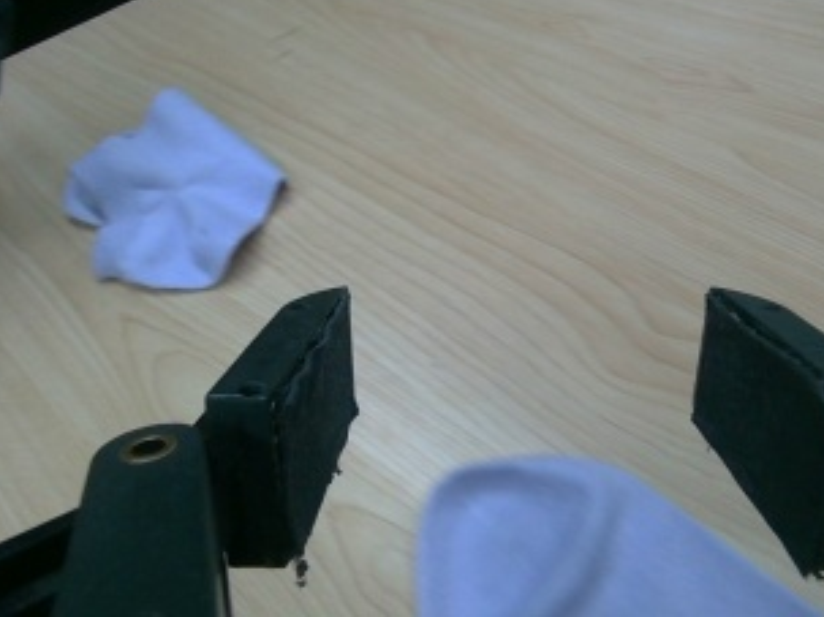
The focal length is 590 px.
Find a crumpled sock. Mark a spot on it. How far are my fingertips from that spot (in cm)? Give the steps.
Where the fingertips would meet: at (521, 324), depth: about 11.2 cm
Crumpled sock: at (172, 210), depth: about 26.6 cm
Forward = object depth - fingertip depth = 26.6 - 11.2 = 15.4 cm
Right of the fingertips: about -14.5 cm
Down from the fingertips: about -4.2 cm
Distance = sqrt(forward^2 + right^2 + down^2) = sqrt(15.4^2 + (-14.5)^2 + (-4.2)^2) = 21.6 cm
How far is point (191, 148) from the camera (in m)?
0.276
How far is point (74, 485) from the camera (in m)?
0.195
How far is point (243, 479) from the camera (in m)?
0.068
